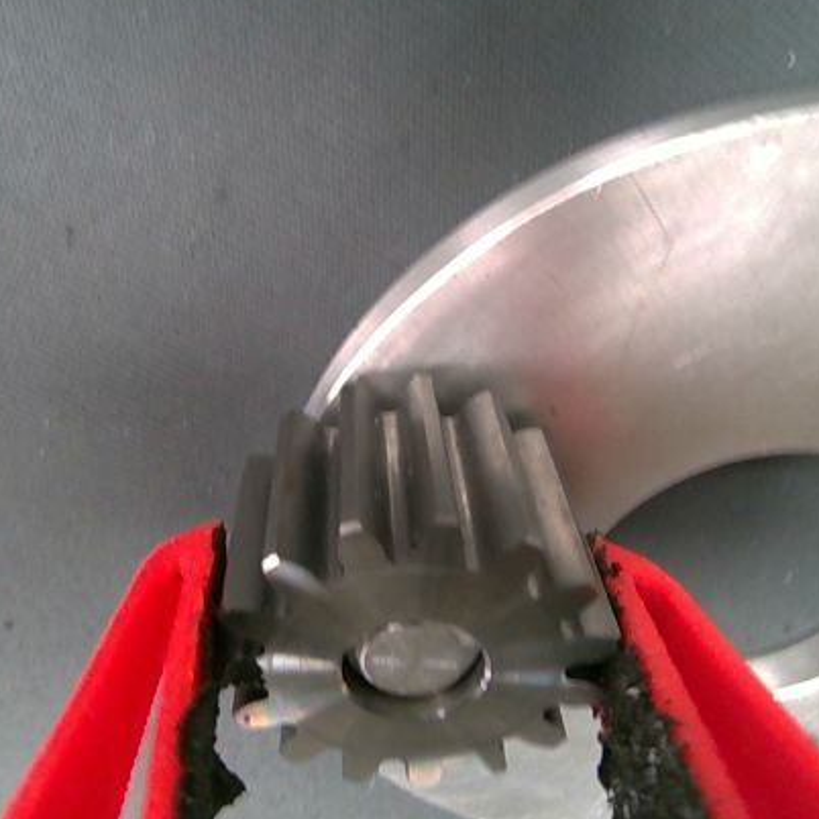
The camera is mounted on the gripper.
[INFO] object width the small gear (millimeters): 37
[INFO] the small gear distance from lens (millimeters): 78
